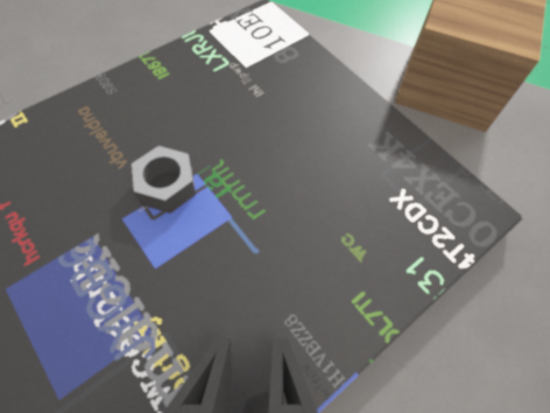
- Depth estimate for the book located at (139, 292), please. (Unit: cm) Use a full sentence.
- The book located at (139, 292) is at a depth of 13.5 cm.
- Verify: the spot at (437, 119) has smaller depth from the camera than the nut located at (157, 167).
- no
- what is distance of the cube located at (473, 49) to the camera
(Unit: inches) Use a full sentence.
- The depth of the cube located at (473, 49) is 6.1 in.
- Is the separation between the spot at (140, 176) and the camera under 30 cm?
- yes
